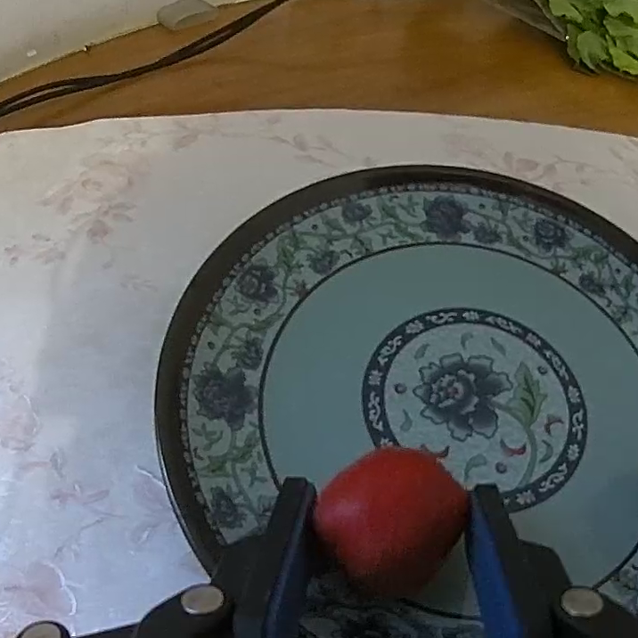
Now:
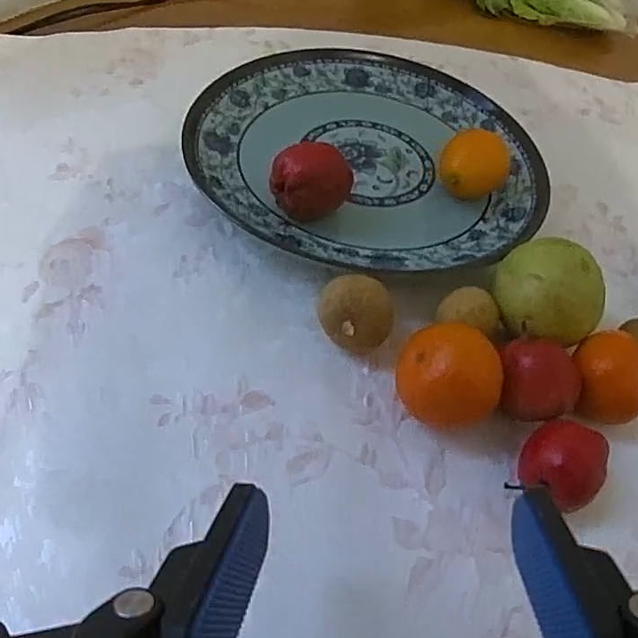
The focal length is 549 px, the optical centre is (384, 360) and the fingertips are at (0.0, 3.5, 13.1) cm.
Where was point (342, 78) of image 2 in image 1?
[422, 220]
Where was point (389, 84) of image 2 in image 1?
[496, 225]
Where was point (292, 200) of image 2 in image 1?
[370, 582]
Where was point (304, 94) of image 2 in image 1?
[363, 256]
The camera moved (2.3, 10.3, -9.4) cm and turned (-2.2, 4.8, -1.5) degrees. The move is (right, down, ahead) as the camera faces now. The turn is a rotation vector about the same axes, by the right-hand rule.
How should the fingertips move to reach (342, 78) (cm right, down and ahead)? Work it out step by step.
Match in image 1: (422, 220)
Lens distortion: too large to triangulate
Depth by eye ≈ 28.2 cm
Right of the camera ≈ -2.4 cm
Down from the camera ≈ -16.0 cm
Offset = (right, down, depth) − fingertips = (-2.4, -16.0, 28.2) − (0.0, 3.5, 13.1) = (-2.4, -19.5, 15.1) cm
Would closing now pinch that exact spot? no
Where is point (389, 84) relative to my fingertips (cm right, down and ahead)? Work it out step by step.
Match in image 1: (496, 225)
Lens distortion: too large to triangulate
Depth by eye ≈ 28.8 cm
Right of the camera ≈ 0.3 cm
Down from the camera ≈ -15.9 cm
Offset = (right, down, depth) − fingertips = (0.3, -15.9, 28.8) − (0.0, 3.5, 13.1) = (0.3, -19.4, 15.7) cm
Would closing now pinch that exact spot? no
